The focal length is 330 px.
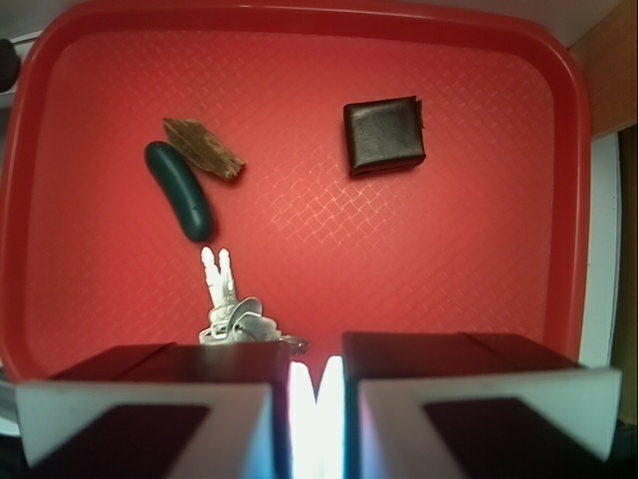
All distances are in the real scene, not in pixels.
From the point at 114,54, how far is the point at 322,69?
163mm

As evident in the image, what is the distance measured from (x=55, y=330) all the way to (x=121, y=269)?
0.075 metres

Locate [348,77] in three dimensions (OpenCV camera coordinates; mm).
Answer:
(32, -119, 232)

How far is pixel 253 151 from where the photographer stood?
0.766 feet

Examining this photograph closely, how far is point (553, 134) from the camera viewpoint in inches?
8.77

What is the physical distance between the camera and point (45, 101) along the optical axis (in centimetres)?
24.5

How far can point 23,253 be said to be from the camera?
0.243 meters

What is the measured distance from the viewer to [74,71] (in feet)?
0.797

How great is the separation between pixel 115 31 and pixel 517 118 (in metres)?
0.312

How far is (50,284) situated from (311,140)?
0.227m

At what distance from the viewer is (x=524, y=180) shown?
0.224 m

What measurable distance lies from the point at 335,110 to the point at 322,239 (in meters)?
0.093

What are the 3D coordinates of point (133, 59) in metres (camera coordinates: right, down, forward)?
(-0.130, -0.142, 0.241)

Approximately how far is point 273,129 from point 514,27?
183mm

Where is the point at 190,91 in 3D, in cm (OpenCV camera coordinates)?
(-8.4, -11.3, 23.8)

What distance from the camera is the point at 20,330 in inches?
9.52

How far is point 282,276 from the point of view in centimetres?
23.1

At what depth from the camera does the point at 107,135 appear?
24.1cm
